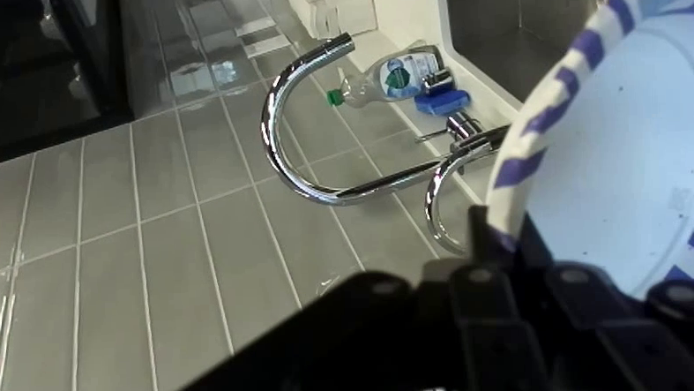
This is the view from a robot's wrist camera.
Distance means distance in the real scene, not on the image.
A straight line from the point at x=100, y=231 to the point at x=109, y=128 would be 37.3 cm long.
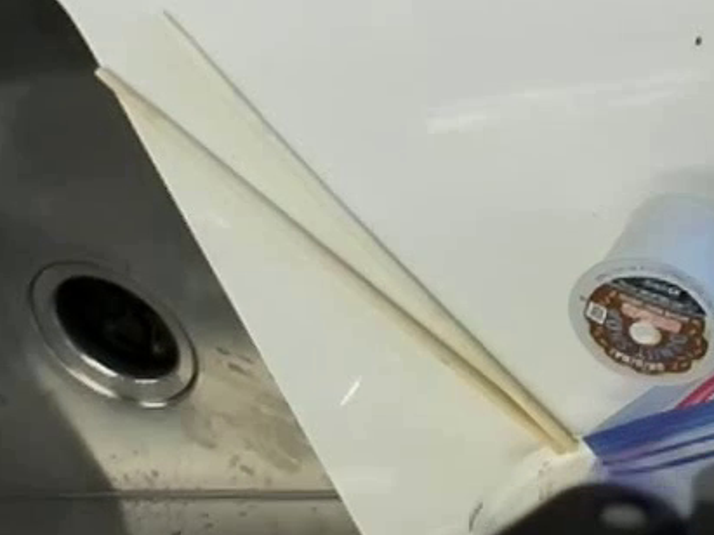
A straight line from the point at x=383, y=98 to the point at x=509, y=320 would be 9.4 cm long.
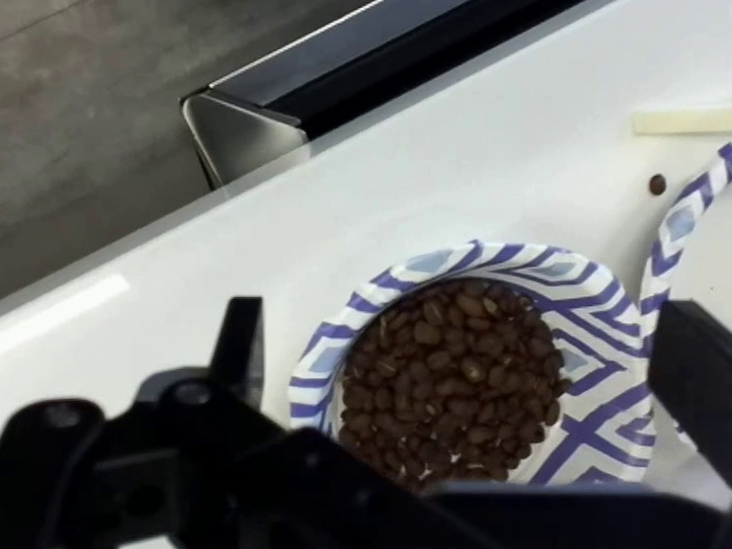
A straight line from the point at x=586, y=107 to the point at x=394, y=499 would be 24.6 cm long.
